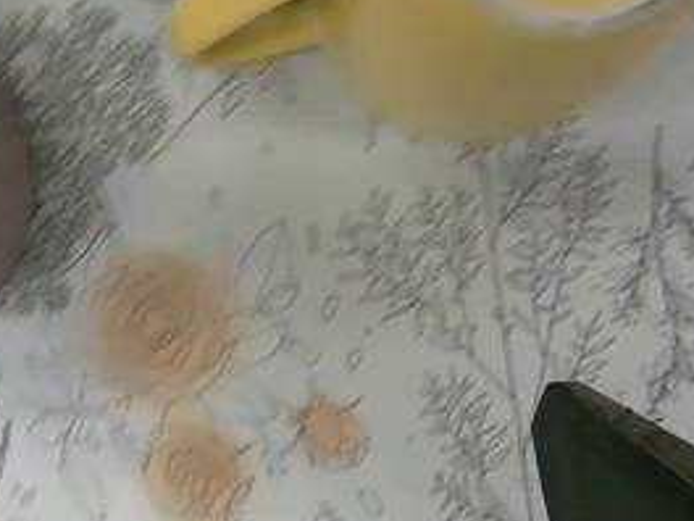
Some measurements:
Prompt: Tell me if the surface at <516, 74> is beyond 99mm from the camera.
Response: Yep.

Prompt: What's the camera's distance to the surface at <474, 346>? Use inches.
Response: 11.1

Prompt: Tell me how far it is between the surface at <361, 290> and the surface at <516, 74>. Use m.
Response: 0.098

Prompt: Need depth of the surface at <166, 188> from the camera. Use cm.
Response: 27.5

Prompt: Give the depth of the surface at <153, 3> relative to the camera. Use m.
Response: 0.273

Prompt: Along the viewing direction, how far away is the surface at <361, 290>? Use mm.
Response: 279

